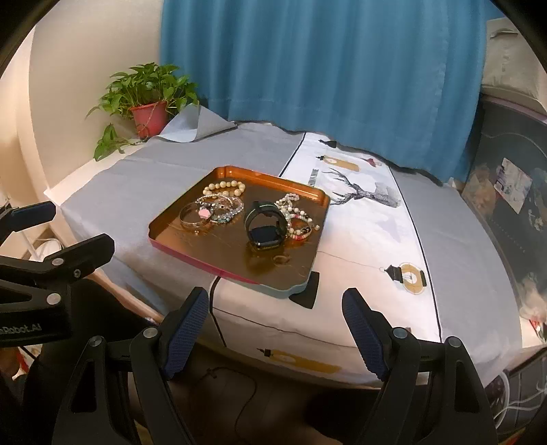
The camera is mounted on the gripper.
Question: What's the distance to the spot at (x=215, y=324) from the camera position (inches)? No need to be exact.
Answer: From the viewpoint of this photo, the spot at (x=215, y=324) is 11 inches away.

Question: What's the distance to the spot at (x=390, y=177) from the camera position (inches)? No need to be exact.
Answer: From the viewpoint of this photo, the spot at (x=390, y=177) is 22 inches away.

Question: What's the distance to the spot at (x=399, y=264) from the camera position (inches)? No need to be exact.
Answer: From the viewpoint of this photo, the spot at (x=399, y=264) is 12 inches away.

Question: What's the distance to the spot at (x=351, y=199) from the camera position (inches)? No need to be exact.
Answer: From the viewpoint of this photo, the spot at (x=351, y=199) is 17 inches away.

